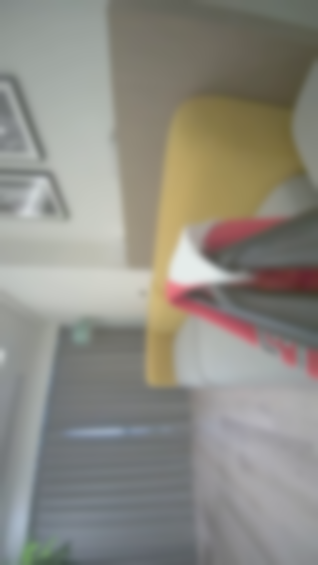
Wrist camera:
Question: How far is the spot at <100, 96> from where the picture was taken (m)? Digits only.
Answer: 0.99

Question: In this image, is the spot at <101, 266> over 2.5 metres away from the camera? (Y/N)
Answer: N

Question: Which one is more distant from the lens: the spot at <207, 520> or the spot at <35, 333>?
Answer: spot at <35, 333>

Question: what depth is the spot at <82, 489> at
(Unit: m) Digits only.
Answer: 2.59

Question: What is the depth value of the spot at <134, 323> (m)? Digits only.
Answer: 3.40

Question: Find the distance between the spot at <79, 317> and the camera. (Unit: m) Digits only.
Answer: 3.09

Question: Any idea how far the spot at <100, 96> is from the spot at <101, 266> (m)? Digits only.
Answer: 1.20

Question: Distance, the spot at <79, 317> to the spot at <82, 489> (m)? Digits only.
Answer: 2.17

